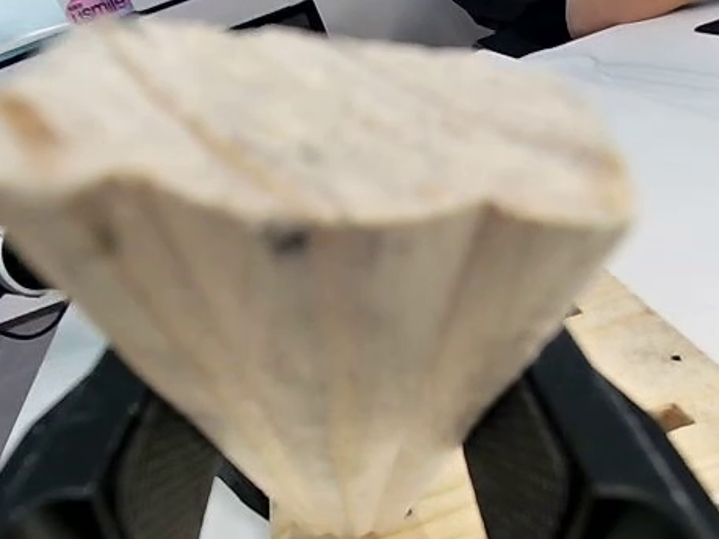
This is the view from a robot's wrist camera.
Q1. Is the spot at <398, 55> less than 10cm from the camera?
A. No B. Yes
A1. B. Yes

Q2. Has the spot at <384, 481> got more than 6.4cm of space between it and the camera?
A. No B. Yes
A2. B. Yes

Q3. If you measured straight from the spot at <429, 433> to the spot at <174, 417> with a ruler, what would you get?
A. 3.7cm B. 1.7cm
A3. A. 3.7cm

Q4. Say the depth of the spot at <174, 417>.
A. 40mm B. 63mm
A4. B. 63mm

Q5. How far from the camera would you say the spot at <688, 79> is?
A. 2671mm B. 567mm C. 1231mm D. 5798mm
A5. B. 567mm

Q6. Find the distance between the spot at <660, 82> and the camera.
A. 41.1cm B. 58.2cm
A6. B. 58.2cm

